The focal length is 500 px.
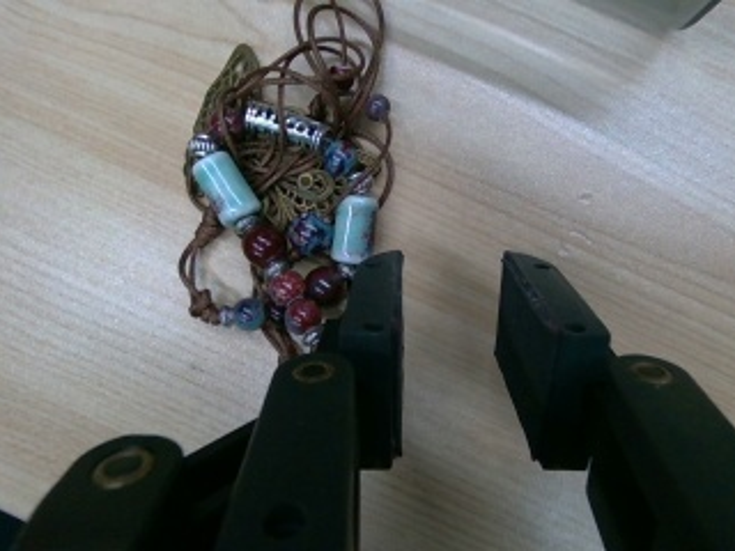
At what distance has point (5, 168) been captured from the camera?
0.133 meters

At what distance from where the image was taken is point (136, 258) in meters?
0.129

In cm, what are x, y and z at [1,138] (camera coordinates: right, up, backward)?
(-9.2, 3.4, -13.3)

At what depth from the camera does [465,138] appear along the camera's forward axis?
11.9 centimetres

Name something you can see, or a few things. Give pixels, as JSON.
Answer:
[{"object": "beaded necklace", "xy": [279, 196]}]

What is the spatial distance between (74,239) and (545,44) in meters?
0.125

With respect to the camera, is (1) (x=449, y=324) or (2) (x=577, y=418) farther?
(1) (x=449, y=324)

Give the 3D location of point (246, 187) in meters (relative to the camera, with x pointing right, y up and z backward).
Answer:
(-0.027, 0.020, -0.115)

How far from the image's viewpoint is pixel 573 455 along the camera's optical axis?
0.245 feet

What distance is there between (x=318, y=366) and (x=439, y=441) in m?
0.061

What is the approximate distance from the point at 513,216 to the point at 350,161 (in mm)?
41

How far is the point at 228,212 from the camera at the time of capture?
114 mm

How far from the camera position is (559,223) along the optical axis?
116 millimetres

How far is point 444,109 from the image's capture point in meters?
0.119

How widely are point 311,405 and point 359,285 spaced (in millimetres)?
26

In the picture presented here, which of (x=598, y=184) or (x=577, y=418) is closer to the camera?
(x=577, y=418)

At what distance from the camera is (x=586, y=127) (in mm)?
115

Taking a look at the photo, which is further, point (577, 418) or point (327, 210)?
point (327, 210)
